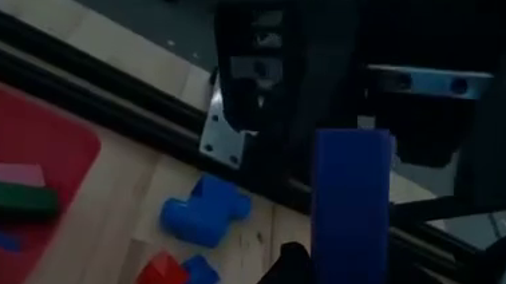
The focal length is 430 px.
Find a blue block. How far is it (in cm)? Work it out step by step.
Pixel: (198, 217)
Opposite edges: (176, 237), (231, 185)
Size in the image = sqrt((231 - 176)^2 + (237 - 185)^2) = 76 px
True size ≈ 7.5 cm
Distance from the camera = focal length * true size / size in the image = 430 * 7.5 / 76 = 42.4 cm
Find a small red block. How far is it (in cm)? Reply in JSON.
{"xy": [162, 277], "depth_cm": 34.4}
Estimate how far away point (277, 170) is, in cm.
50.1
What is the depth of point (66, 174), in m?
0.347
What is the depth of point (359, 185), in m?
0.082
